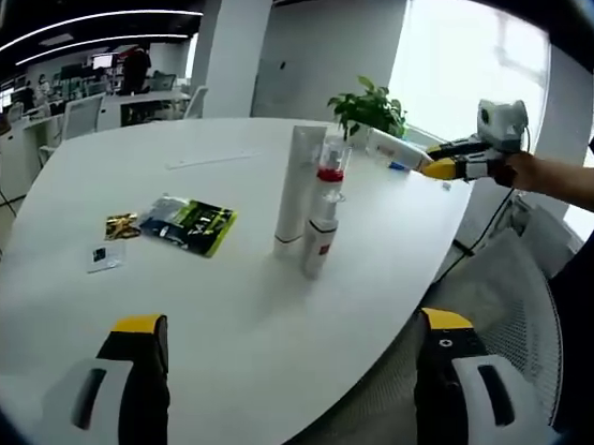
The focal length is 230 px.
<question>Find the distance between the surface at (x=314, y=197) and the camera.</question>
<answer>11.8 inches.</answer>
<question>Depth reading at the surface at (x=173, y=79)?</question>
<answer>107.3 inches.</answer>
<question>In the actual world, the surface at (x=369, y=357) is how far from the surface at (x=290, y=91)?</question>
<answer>140.6 inches.</answer>
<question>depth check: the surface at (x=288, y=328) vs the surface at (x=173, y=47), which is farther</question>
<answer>The surface at (x=173, y=47).</answer>
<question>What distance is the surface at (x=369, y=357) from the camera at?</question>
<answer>8.6 inches.</answer>
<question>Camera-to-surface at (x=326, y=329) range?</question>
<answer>9.6 inches.</answer>
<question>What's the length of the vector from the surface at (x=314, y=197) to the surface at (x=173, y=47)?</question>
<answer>233.3 inches.</answer>
